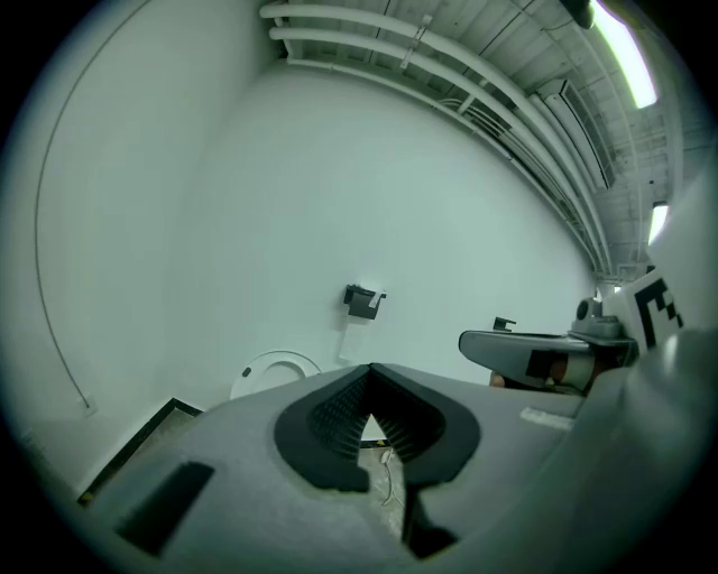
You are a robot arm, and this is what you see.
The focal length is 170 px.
Looking through the camera, pixel (x=213, y=366) is about 69 cm away.
The depth of pixel (x=215, y=184) is 64 cm.
Pixel (x=502, y=293) appears at a camera distance of 106 cm.
Pixel (x=215, y=184) and pixel (x=405, y=307) are 121 cm apart.
Between pixel (x=405, y=307) and pixel (x=251, y=234), the more distant from the lens is pixel (x=405, y=307).
